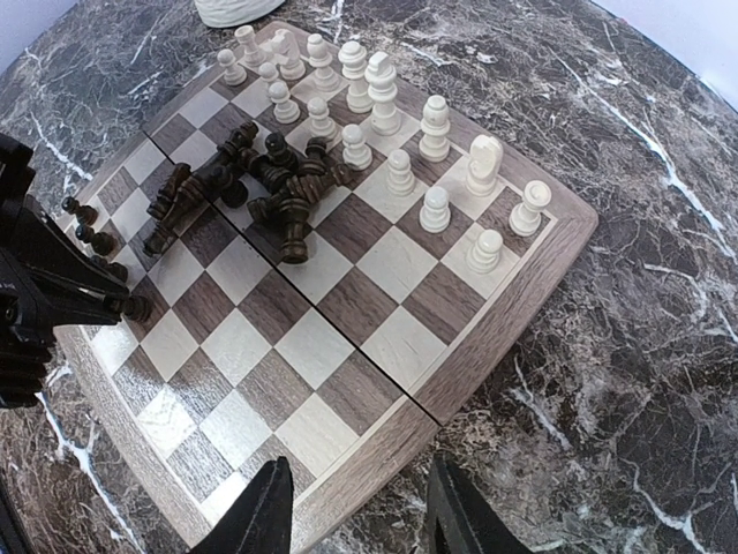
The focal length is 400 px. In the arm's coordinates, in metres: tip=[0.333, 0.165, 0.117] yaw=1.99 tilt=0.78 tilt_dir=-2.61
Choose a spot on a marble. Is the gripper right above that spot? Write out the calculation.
Marble: pixel (597, 438)
Going straight down, the gripper lands at: (379, 448)
Gap right in the image: about 0.121 m
Gap up in the image: about -0.007 m, ignoring height (the point only appears above the landing spot because of the viewpoint)
Image right, in the arm's axes = (cos(yaw), sin(yaw)) = (cos(1.99), sin(1.99)) = (-0.407, 0.913)
Image up, in the arm's axes = (-sin(yaw), cos(yaw)) = (-0.913, -0.407)
Move = gap right * image right + gap up * image up = 0.121 * (-0.407, 0.913) + (-0.007) * (-0.913, -0.407) = (-0.043, 0.113) m
Target = tip + move = (0.333, 0.165) + (-0.043, 0.113) = (0.290, 0.278) m
Length of the move = sqrt((-0.043)^2 + 0.113^2) = 0.121 m
Lined up (within 0.02 m)? 0.121 >= 0.02, so no
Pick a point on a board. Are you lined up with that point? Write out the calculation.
Board: pixel (331, 362)
Going straight down, the gripper lands at: (379, 448)
Gap right in the image: about -0.022 m
Gap up in the image: about 0.041 m
Image right, in the arm's axes = (cos(yaw), sin(yaw)) = (cos(1.99), sin(1.99)) = (-0.407, 0.913)
Image up, in the arm's axes = (-sin(yaw), cos(yaw)) = (-0.913, -0.407)
Move = gap right * image right + gap up * image up = -0.022 * (-0.407, 0.913) + 0.041 * (-0.913, -0.407) = (-0.028, -0.037) m
Target = tip + move = (0.333, 0.165) + (-0.028, -0.037) = (0.305, 0.128) m
Length of the move = sqrt((-0.028)^2 + (-0.037)^2) = 0.046 m
Lined up (within 0.02 m)? 0.046 >= 0.02, so no
